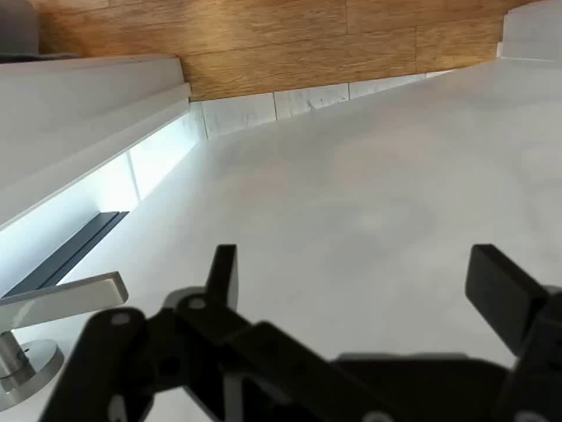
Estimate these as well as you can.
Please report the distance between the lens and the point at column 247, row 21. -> Approximately 1072 mm.
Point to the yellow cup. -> Not in view.
